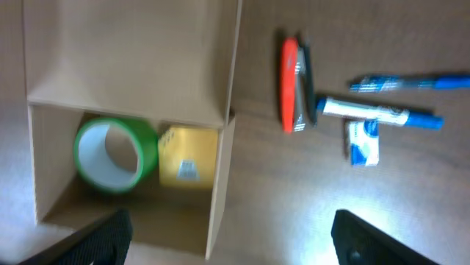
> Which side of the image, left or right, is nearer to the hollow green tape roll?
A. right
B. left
B. left
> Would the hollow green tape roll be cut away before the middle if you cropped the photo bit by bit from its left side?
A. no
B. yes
B. yes
